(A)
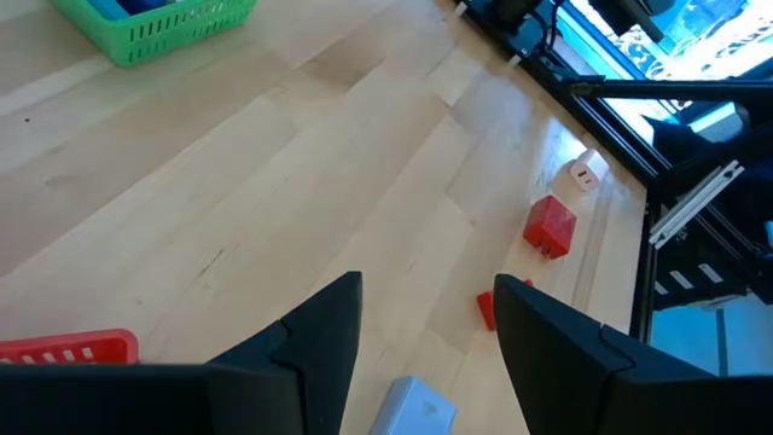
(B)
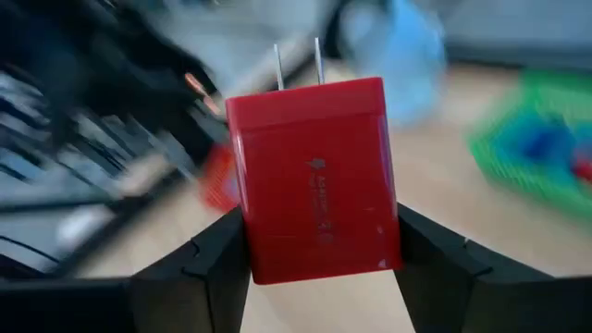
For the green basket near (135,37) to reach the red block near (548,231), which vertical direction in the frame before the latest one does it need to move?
down
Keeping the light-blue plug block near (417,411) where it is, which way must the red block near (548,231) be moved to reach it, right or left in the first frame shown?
left
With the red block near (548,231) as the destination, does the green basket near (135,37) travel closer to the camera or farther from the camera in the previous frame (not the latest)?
farther
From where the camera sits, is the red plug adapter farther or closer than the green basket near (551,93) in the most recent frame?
closer
